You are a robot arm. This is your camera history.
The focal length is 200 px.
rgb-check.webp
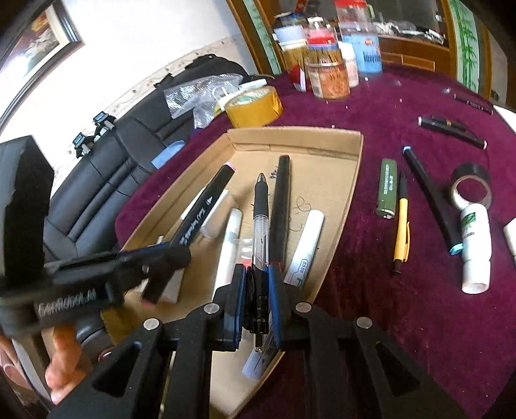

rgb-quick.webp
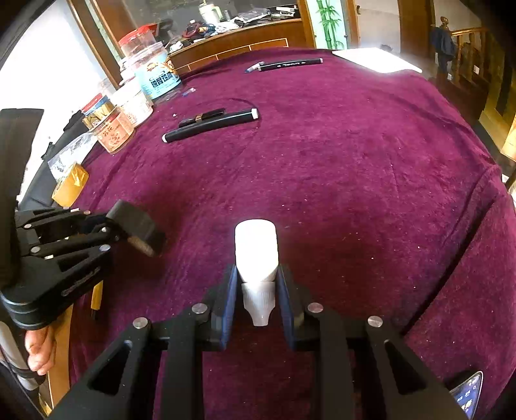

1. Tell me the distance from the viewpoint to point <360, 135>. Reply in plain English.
It's 17.7 centimetres away.
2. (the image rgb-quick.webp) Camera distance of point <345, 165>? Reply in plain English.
I'd say 16.1 centimetres.
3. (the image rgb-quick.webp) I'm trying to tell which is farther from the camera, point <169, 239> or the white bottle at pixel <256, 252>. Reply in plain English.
Point <169, 239> is further away.
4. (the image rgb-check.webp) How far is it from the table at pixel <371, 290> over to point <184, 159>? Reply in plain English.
~37.1 centimetres
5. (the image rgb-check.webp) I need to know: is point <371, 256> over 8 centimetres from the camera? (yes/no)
Yes
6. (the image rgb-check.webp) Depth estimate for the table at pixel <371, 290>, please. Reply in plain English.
13.3 centimetres, roughly.
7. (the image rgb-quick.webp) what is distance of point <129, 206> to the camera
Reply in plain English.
About 13.2 centimetres.
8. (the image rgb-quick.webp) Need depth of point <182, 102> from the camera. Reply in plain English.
It's roughly 35.8 centimetres from the lens.
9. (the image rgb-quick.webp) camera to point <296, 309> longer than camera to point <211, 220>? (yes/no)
No
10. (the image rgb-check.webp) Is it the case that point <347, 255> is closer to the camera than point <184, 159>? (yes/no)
Yes
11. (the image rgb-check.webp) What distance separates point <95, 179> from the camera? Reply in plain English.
That's 80.6 centimetres.
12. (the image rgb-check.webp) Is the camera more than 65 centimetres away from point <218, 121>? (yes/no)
No
